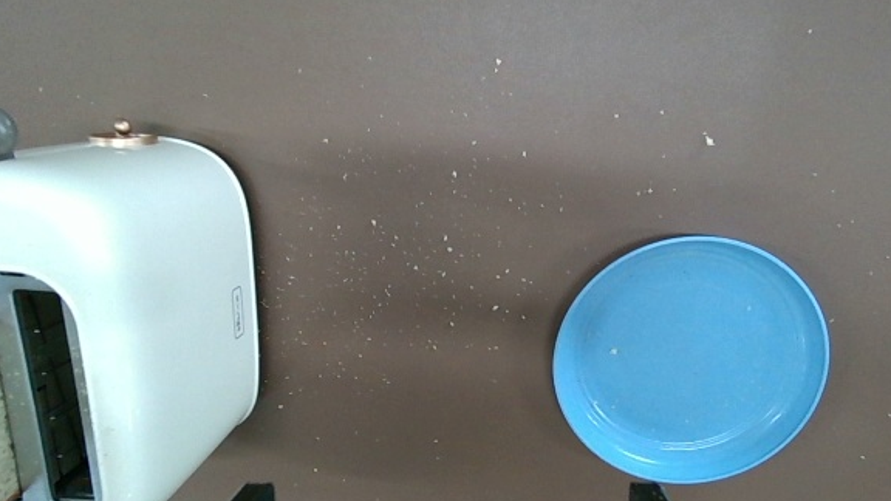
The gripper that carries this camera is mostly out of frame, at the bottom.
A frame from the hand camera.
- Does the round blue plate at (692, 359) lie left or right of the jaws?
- The lateral correction needed for the round blue plate at (692, 359) is to the right.
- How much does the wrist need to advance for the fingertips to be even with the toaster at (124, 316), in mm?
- Along the gripper's pointing direction, the toaster at (124, 316) lies ahead of the fingertips by 143 mm.
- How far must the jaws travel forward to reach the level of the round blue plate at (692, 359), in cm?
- The approach-axis offset between the TCP and the round blue plate at (692, 359) is 28.8 cm.
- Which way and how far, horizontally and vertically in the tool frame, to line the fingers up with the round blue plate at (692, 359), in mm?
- To center the round blue plate at (692, 359) on the tool axis, the gripper moves 161 mm right and 31 mm down.
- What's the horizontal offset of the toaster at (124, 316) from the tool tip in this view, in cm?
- The off-center distance of the toaster at (124, 316) from the gripper centerline is 17.9 cm left.
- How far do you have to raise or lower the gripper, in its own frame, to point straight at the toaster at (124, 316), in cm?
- The up/down move of the end effector in its own frame that lines it up with the toaster at (124, 316) is 2.6 cm up.
